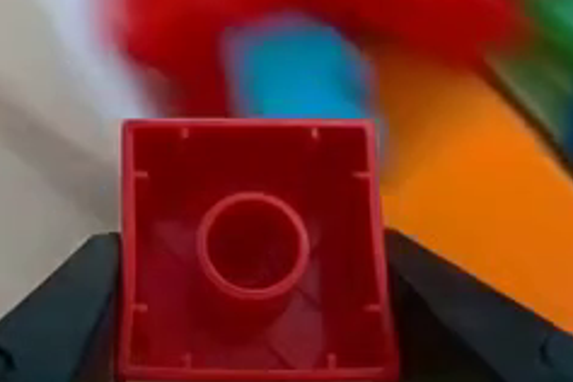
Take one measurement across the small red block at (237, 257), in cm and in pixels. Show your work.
True span ≈ 3.1 cm
Opposite edges: (123, 256), (386, 259)
Span in pixels = √((386 − 123)² + (259 − 256)²) = 263 px
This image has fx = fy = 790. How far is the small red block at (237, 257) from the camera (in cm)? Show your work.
Depth = focal length × true span ÷ span in pixels = 790 × 3.1 ÷ 263 = 9.3 cm
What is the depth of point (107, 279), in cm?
8.9
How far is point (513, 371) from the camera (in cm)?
6.7
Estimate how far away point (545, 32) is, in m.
0.18
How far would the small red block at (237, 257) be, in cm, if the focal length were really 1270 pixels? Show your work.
Depth = focal length × true span ÷ span in pixels = 1270 × 3.1 ÷ 263 = 15.0 cm
